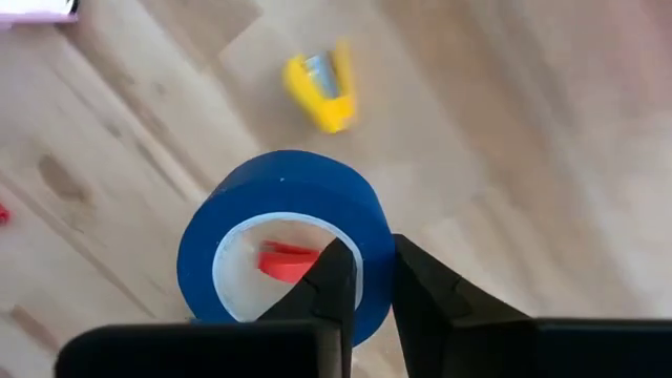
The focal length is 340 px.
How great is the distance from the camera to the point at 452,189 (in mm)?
186

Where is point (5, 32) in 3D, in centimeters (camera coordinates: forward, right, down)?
(17.7, -17.6, -8.2)

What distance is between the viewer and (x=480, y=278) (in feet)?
0.659

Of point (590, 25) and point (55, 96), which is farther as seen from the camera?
point (55, 96)

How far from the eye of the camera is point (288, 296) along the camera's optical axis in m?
0.067

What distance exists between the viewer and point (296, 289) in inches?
2.74

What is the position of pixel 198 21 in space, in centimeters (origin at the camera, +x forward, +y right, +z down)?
(16.8, -7.1, -8.4)

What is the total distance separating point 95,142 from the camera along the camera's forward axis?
19.3cm

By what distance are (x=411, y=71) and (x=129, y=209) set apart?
0.596 feet

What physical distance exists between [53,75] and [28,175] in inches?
2.60

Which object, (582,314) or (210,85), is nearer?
(210,85)

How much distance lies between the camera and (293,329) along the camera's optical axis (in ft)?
0.116

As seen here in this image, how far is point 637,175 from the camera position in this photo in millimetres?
176

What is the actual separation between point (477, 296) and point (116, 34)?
20.5 centimetres

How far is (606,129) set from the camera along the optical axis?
170mm

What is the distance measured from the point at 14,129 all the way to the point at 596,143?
0.321 m

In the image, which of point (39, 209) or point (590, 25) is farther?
point (39, 209)
